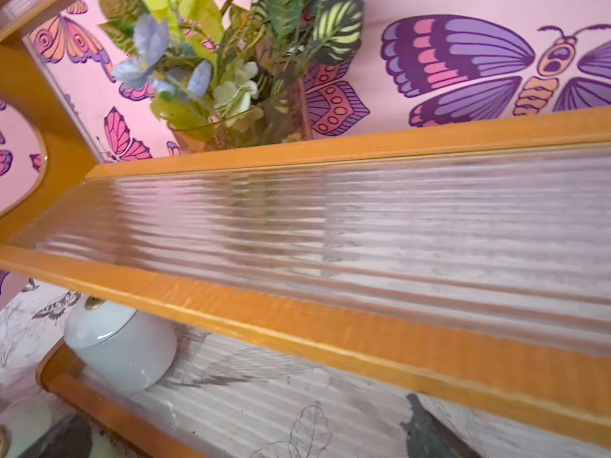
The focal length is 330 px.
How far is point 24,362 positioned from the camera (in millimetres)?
354

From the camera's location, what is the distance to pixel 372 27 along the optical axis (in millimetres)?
453

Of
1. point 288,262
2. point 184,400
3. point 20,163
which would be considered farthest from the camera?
point 20,163

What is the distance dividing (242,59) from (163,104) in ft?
0.308

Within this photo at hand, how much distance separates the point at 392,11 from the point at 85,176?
16.18 inches

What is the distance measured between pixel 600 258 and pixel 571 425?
62 mm

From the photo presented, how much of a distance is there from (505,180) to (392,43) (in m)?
0.356

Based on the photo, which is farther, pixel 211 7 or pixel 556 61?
pixel 556 61

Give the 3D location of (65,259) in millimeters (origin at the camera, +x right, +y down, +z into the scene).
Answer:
(-167, 20, 200)

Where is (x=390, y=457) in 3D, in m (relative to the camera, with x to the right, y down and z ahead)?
(0.054, 0.142, 0.224)

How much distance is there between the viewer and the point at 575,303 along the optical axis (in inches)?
4.60

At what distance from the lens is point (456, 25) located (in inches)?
17.23

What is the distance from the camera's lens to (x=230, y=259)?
0.171 meters

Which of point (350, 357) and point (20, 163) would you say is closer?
point (350, 357)

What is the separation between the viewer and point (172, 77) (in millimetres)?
288

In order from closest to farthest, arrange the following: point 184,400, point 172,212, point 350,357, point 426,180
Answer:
point 350,357
point 426,180
point 172,212
point 184,400

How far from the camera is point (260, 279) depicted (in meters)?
0.156

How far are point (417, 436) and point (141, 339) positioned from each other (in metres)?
0.236

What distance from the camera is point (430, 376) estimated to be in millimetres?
100

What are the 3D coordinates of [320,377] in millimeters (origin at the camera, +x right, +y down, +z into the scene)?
(11, 116, 275)

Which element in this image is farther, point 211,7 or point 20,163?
point 20,163

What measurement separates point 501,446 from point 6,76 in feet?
1.532

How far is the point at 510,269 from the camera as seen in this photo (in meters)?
0.132
